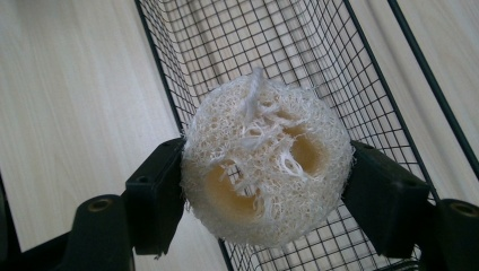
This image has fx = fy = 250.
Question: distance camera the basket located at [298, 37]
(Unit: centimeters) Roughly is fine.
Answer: 25

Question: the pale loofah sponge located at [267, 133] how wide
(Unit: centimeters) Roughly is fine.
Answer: 5

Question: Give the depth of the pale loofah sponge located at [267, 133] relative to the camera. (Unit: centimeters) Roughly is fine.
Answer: 7

